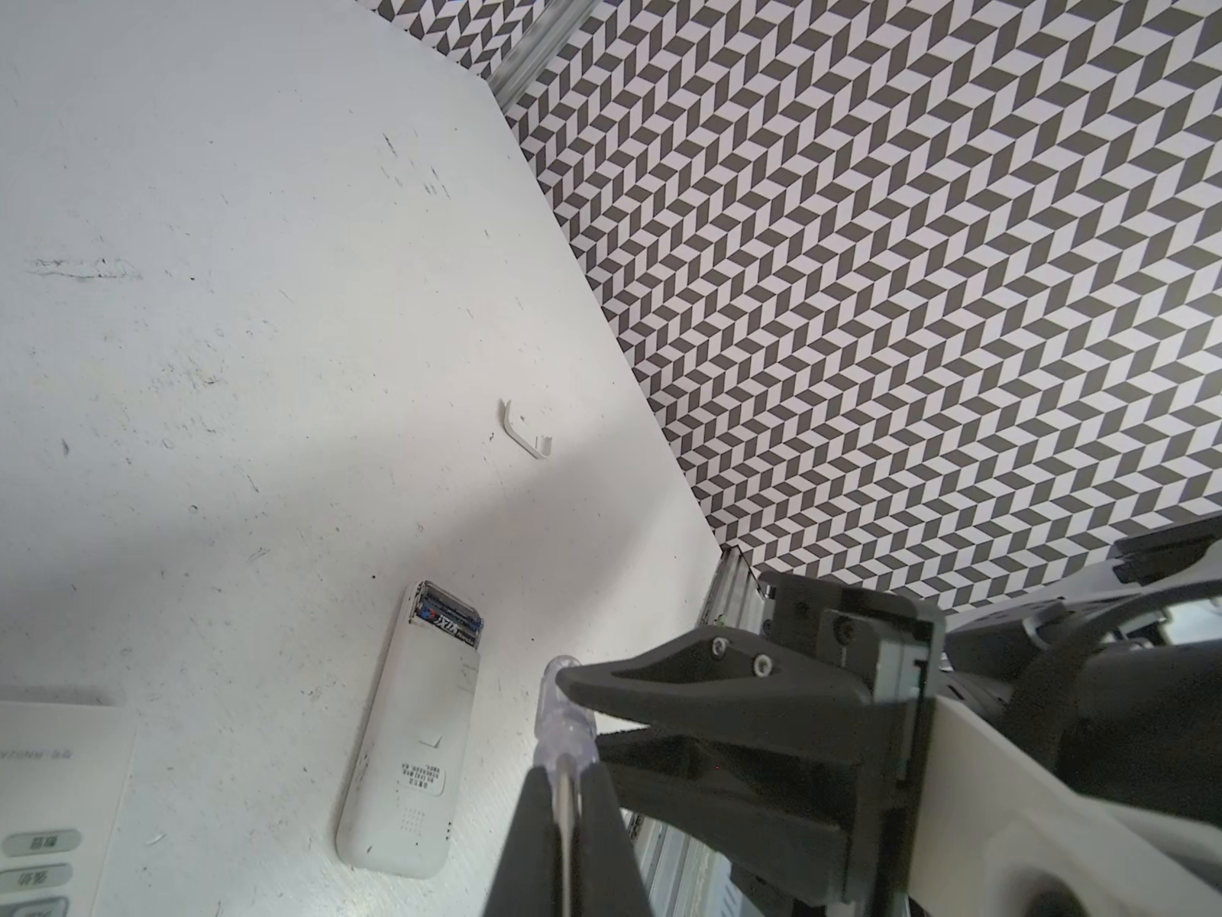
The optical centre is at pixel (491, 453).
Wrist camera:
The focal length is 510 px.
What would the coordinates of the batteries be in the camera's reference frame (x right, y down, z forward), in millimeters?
(-58, 67, 302)
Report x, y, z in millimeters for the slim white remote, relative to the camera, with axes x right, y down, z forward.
(-67, 120, 250)
